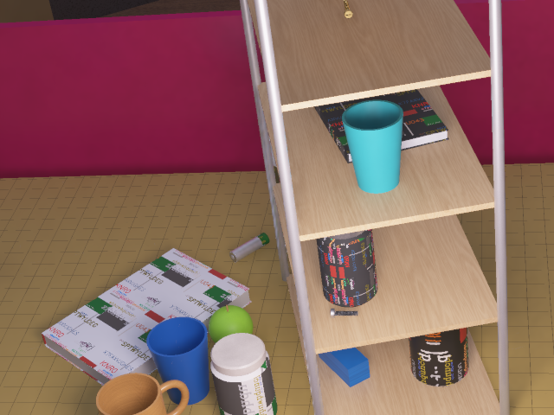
**Do you think the book at <135, 310> or the jar at <242, 376> is closer to the camera?**
the jar

**When you look at this photo, can you tell me which of the two, the spot at pixel <53, 120> or the spot at pixel <331, 11>, is positioned farther away from the camera that took it?**
the spot at pixel <53, 120>

**Quick one: depth of the spot at pixel <109, 98>?**
6.8 feet

**What is the depth value of the mug at <138, 396>?**
4.9 feet

